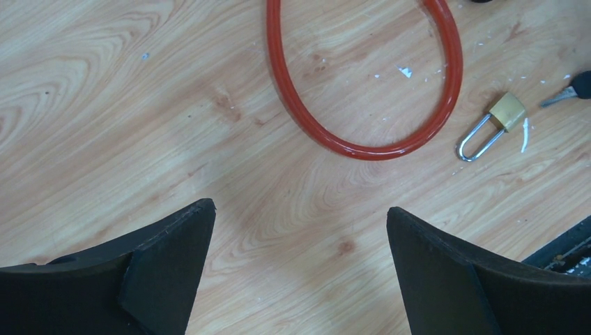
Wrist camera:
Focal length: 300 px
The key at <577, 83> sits 12.8 in from the gripper's fingertips.
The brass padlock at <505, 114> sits 9.5 in from the gripper's fingertips.
